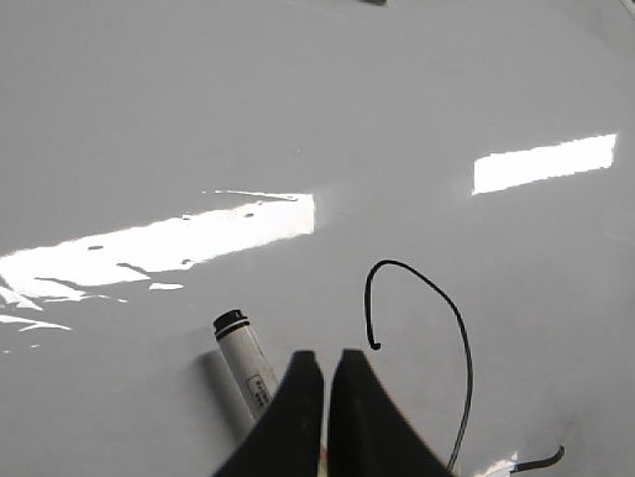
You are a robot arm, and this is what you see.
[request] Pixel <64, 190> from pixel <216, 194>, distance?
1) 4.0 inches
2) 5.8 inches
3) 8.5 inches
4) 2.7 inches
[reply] 4
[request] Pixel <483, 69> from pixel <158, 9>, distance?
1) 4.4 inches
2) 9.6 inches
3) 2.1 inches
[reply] 2
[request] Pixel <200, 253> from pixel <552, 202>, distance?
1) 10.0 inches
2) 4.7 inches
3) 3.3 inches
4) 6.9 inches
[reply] 1
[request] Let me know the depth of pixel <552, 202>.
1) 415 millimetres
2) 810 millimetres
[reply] 1
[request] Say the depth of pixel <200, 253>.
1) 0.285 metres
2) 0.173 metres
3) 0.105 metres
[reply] 1
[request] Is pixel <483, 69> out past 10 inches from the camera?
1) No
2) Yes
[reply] 2
